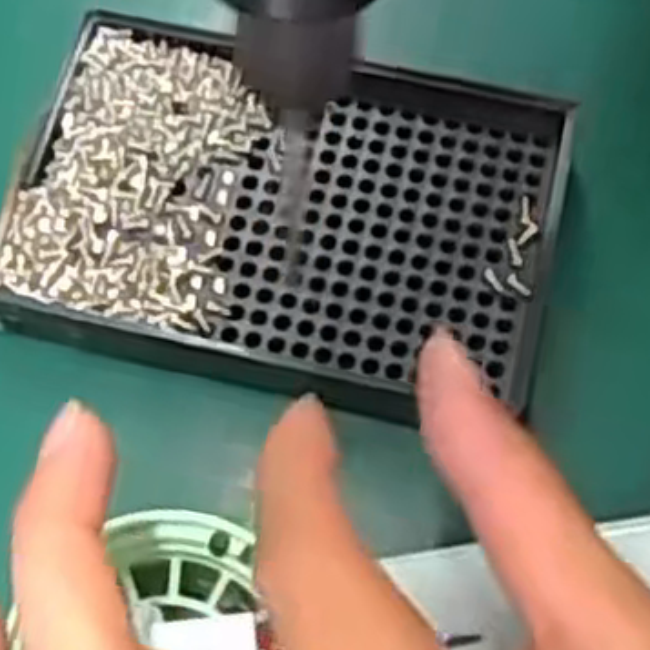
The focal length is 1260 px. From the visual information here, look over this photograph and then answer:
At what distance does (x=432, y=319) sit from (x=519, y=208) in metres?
0.039

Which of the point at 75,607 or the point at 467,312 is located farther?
the point at 467,312

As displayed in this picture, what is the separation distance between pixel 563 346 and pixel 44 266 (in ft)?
0.434

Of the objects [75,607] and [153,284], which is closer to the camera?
[75,607]

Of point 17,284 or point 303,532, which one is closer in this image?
point 303,532

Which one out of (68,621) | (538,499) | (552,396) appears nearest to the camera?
(68,621)

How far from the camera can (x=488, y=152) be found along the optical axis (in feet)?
1.101

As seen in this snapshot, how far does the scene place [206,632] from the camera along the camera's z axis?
24.7 cm

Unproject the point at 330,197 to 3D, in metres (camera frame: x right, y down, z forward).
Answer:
(0.001, -0.034, 0.329)

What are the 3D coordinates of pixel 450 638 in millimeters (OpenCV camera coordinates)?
(26, 65, 266)

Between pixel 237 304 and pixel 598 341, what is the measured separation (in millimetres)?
91

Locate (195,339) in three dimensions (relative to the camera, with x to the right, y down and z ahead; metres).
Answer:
(-0.033, 0.004, 0.316)

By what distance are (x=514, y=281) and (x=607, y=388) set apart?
35 millimetres

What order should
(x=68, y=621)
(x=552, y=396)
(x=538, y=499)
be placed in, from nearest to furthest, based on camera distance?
1. (x=68, y=621)
2. (x=538, y=499)
3. (x=552, y=396)

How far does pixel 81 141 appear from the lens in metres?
0.333

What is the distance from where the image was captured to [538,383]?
1.013ft

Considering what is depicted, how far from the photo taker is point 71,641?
7.50 inches

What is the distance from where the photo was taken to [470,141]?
13.27 inches

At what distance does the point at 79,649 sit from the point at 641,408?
0.168 meters

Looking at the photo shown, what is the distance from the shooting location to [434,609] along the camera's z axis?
269 millimetres

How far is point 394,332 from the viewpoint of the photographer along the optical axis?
1.038ft

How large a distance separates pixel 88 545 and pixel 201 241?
13.9 cm

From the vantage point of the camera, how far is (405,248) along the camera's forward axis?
325 millimetres
